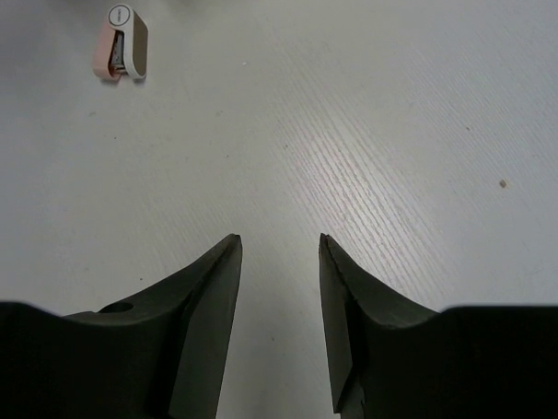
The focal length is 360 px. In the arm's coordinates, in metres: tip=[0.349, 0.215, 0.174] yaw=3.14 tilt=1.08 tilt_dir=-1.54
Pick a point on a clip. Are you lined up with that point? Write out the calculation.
Clip: pixel (122, 50)
Spot straight below the gripper: (298, 258)
Error right in the picture ≈ -0.159 m
Error up in the picture ≈ 0.186 m
Picture right, in the arm's axes = (cos(yaw), sin(yaw)) = (cos(3.14), sin(3.14)) = (-1.000, 0.002)
Picture up, in the arm's axes = (-sin(yaw), cos(yaw)) = (-0.002, -1.000)
Move = error right × picture right + error up × picture up = -0.159 × (-1.000, 0.002) + 0.186 × (-0.002, -1.000) = (0.159, -0.186) m
Goal = tip + move = (0.349, 0.215) + (0.159, -0.186) = (0.508, 0.029) m
Distance to move = √(0.159² + (-0.186)²) = 0.245 m
Lined up (within 0.02 m)? 0.245 ≥ 0.02, so no
